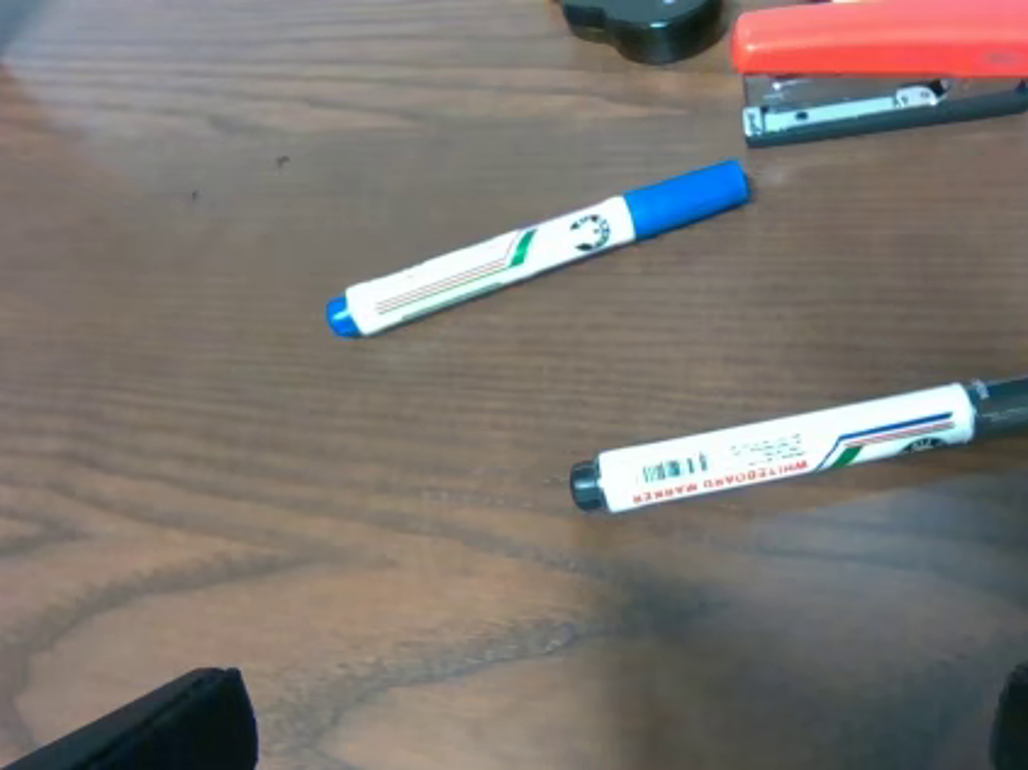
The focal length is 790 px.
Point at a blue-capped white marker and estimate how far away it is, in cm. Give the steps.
Position in the image: (666, 205)
Opposite edges: (331, 320), (746, 179)
Span in pixels = sqrt((746 - 331)**2 + (320 - 179)**2) = 438 px
Real span ~ 13.8 cm
Distance from the camera = focal length * real span / span in pixels = 790 * 13.8 / 438 = 24.9 cm
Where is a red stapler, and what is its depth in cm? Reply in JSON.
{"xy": [873, 64], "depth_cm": 24.2}
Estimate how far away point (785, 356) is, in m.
0.226
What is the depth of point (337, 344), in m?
0.259
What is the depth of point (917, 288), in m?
0.230
